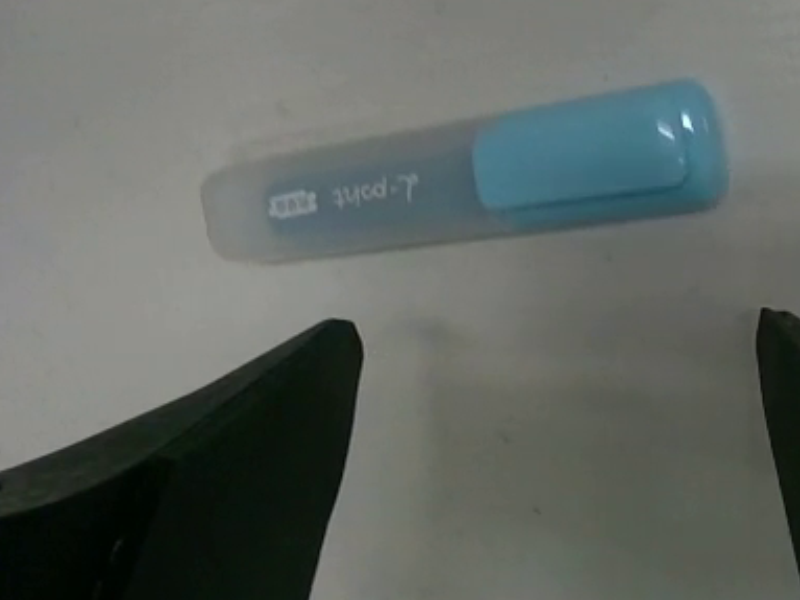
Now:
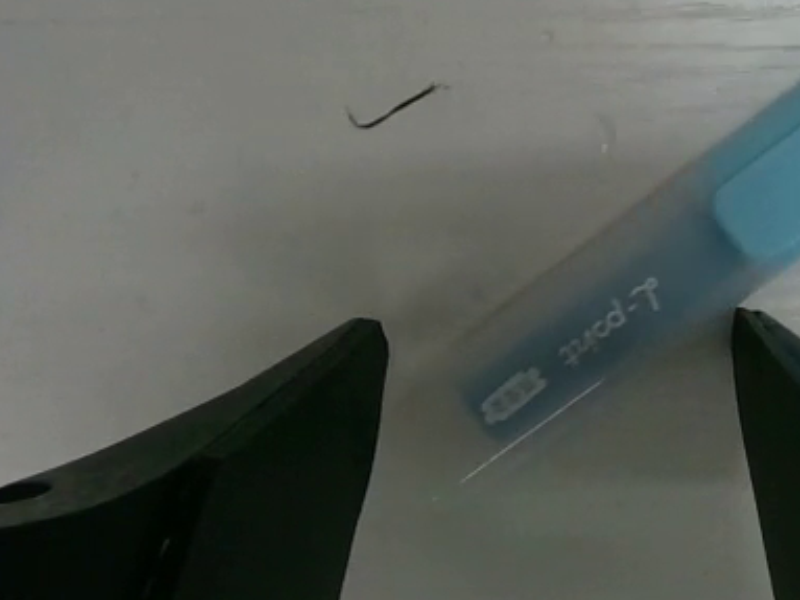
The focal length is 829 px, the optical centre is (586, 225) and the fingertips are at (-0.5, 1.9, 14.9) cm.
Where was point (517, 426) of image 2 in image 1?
[299, 235]
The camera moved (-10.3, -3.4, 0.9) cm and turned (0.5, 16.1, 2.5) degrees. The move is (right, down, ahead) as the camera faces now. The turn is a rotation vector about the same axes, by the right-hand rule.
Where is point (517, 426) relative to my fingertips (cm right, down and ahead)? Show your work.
Match in image 1: (299, 235)
Lens distortion: small
Without the rotation = (299, 235) rotated by (-0.5, -16.1, -2.5) degrees = (2, 265)
Shift in x = 2 - 517 = -515 px
Pixels from centre = 2 - 586 = -584 px
Depth = (focal length * move right - pixels from centre * move ahead) / shift = (829 * (-10.3) - (-584) * 0.9) / (-515) = (-8538.7 - (-525.6)) / (-515) = -8013.1 / (-515) = 15.6 cm
Right of the camera = (x - centre x) * depth / focal length = (517 - 586) * 15.6 / 829 = -1.3 cm
Down from the camera = (y - centre y) * depth / focal length = (426 - 225) * 15.6 / 829 = 3.8 cm
Offset = (right, down, depth) - fingertips = (-1.3, 3.8, 15.6) - (-0.5, 1.9, 14.9) = (-0.8, 1.9, 0.7) cm
Is that point where the fingertips would close? maybe
